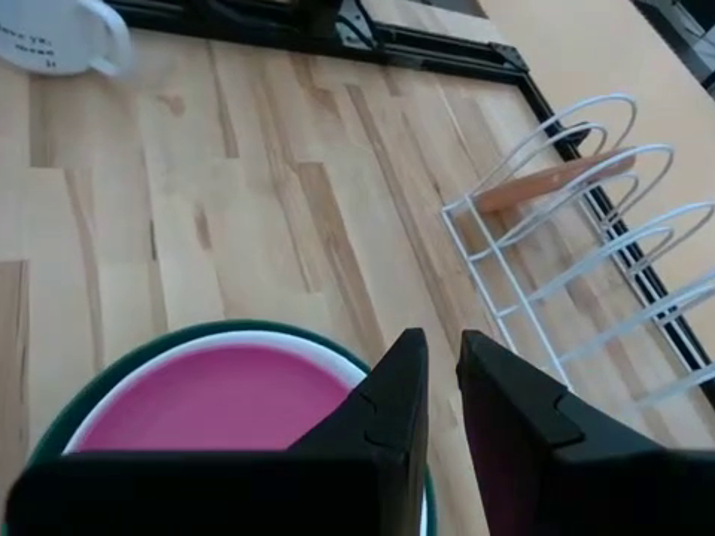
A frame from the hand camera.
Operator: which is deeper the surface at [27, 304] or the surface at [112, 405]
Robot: The surface at [27, 304], I'd say.
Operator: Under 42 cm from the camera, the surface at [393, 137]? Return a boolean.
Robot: false
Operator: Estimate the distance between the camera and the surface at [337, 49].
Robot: Close to 64 cm.
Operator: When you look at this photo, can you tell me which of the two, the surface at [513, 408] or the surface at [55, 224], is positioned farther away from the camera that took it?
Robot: The surface at [55, 224] is the farther one.
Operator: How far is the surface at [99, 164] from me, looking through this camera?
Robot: About 44 cm from the camera.
